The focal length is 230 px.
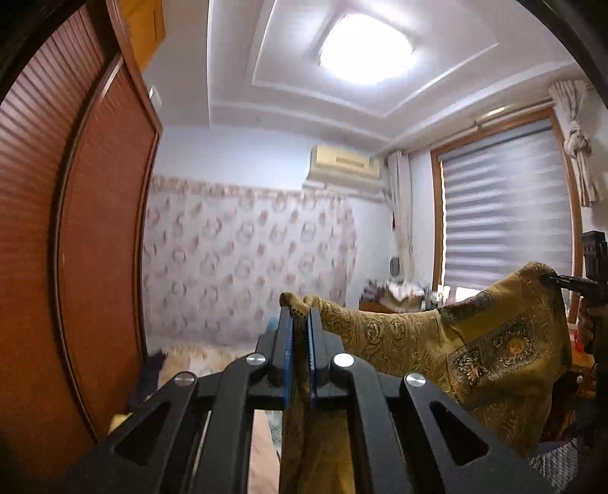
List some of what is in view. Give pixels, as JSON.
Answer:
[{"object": "blinded window", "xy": [505, 220]}]

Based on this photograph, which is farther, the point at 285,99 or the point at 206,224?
the point at 206,224

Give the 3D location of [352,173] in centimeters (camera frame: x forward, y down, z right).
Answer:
(236.2, -83.9, 53.8)

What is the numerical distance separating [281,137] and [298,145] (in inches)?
8.30

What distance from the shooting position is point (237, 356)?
1427 mm

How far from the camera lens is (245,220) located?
2.206 m

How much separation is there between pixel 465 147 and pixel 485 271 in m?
1.206

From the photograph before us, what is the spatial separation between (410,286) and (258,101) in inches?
91.20

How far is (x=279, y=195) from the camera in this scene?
231.1cm

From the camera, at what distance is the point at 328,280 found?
8.076 feet

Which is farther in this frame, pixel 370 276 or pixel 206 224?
pixel 370 276

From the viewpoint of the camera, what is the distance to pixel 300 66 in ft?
4.480

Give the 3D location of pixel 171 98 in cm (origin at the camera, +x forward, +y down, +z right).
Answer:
(151.2, -138.0, -116.4)

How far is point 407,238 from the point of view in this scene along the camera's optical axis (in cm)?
239.3

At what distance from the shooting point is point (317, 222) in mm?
2438

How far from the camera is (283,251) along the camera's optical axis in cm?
233.1

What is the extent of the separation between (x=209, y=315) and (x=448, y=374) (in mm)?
2228

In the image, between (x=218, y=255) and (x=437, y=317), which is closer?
(x=437, y=317)
